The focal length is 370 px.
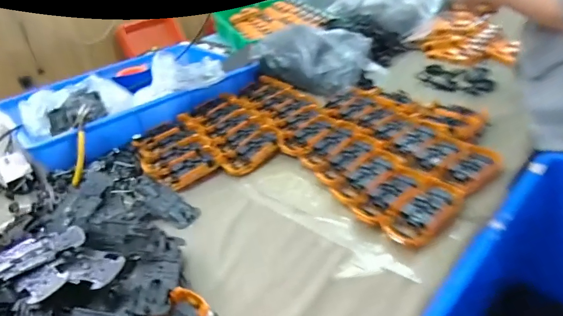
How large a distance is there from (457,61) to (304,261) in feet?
2.652

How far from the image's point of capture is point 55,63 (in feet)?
7.248

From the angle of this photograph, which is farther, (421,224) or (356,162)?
(356,162)

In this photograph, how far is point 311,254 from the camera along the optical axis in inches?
20.29

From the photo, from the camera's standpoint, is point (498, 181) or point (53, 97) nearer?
point (498, 181)

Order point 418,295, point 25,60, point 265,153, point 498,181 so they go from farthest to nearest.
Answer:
1. point 25,60
2. point 265,153
3. point 498,181
4. point 418,295

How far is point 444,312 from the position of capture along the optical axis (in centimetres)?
43.6

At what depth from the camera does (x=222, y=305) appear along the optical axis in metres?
0.465

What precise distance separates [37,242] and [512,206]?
2.186 ft

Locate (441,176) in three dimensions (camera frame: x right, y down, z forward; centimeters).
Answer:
(25.2, 3.0, 58.9)

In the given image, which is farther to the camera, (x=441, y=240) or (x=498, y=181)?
(x=498, y=181)

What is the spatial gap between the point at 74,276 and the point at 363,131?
0.520 m

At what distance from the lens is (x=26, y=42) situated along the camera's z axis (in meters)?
2.022

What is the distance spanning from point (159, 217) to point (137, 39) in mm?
2164

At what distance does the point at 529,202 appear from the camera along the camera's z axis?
0.753m

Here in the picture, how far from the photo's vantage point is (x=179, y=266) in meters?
0.488

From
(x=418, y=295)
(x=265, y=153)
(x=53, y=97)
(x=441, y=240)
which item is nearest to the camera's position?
(x=418, y=295)

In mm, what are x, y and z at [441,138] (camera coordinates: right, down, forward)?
(290, -36, 678)

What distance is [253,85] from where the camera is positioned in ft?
3.099

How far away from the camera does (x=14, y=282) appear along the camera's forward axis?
42.3 cm

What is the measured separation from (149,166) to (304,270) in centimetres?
36.3

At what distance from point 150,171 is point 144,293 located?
0.285 metres

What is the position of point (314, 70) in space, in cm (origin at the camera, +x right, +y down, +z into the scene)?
(8.1, -21.3, 90.5)
